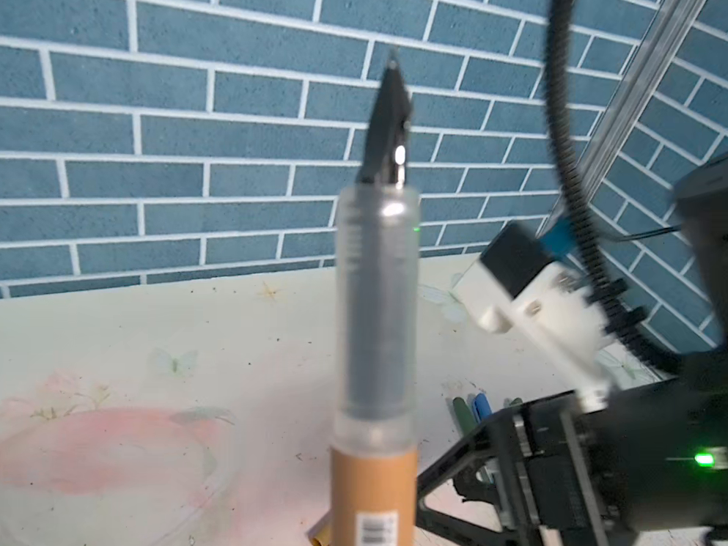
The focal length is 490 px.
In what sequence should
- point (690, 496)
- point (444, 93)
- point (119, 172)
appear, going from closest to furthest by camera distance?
point (690, 496) < point (119, 172) < point (444, 93)

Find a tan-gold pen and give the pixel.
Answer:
(373, 512)

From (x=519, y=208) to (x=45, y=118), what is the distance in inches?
24.27

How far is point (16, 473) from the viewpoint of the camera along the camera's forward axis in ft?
1.135

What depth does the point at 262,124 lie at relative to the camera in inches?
19.91

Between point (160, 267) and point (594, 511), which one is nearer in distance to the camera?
point (594, 511)

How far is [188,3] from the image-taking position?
421 millimetres

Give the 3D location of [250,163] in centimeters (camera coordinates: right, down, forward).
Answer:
(-11.7, -10.0, 52.4)

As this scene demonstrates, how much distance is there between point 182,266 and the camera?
553 mm

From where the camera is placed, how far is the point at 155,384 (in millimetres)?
436

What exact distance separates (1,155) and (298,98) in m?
0.257

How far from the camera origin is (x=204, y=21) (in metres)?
0.434

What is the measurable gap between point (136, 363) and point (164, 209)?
5.88 inches

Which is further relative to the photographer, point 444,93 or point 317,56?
point 444,93

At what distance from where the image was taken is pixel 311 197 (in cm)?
58.4

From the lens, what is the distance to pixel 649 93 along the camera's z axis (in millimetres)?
711

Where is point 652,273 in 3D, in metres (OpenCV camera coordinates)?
(0.419, 0.007, 0.719)

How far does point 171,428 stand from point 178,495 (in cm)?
6.0
